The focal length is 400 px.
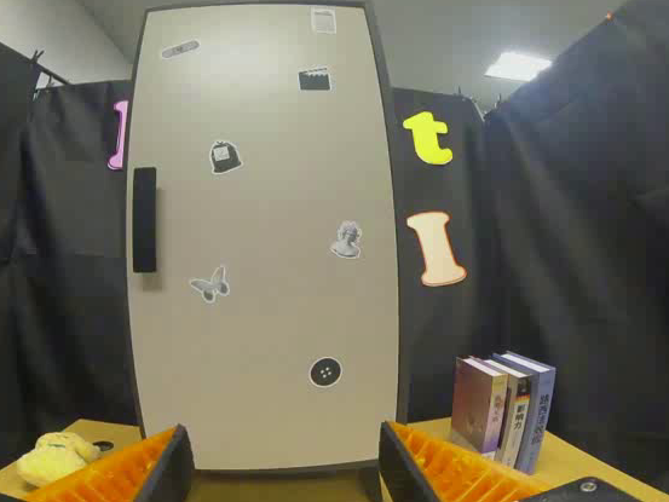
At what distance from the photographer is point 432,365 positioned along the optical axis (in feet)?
4.184

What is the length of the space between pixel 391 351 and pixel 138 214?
39.2 cm

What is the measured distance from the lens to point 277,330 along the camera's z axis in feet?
1.623

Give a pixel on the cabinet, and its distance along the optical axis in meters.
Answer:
[265,235], 0.497 meters

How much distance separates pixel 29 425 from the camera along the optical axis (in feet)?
3.067

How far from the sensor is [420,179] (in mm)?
1380

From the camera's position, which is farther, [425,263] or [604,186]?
[425,263]

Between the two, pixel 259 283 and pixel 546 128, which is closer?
pixel 259 283

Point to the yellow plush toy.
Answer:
(58, 455)

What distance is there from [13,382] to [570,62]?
2051 millimetres

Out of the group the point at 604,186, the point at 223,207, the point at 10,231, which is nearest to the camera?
the point at 223,207

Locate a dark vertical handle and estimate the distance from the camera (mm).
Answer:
(145, 219), 467 mm

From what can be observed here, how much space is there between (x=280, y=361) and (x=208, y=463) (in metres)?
0.217

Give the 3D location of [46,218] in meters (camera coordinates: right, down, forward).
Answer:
(-0.979, -0.140, 1.098)

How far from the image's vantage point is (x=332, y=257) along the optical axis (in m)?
0.506

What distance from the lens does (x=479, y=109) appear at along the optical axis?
1.402 m

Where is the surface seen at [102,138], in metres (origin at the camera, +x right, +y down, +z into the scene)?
(-0.829, -0.483, 1.211)

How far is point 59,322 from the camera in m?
1.076

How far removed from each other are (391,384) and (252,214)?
1.048 ft

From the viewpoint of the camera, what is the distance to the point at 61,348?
1.072m
